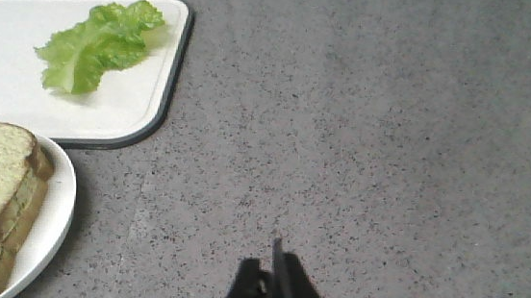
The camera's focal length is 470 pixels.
### To put the lettuce at the image centre by turning the camera, should the camera turn right or left?
left

### On which side should I place a label so it stays clear of the lettuce, right or left?
right

